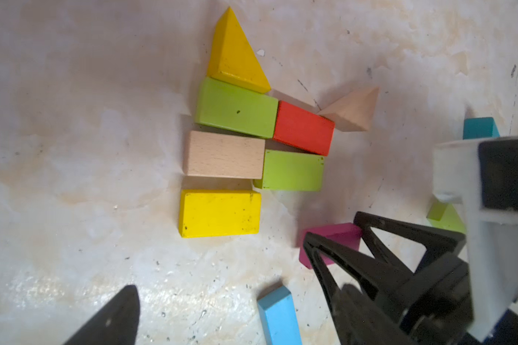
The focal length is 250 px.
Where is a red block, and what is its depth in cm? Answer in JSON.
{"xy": [303, 127], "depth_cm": 20.7}
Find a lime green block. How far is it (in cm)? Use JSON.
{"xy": [235, 107], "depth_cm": 18.0}
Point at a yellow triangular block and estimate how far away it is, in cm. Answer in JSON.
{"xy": [235, 51], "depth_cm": 16.3}
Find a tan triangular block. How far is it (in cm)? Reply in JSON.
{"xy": [353, 110], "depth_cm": 20.8}
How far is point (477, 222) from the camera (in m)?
0.12
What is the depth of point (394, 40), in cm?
26.6
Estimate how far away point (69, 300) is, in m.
0.16
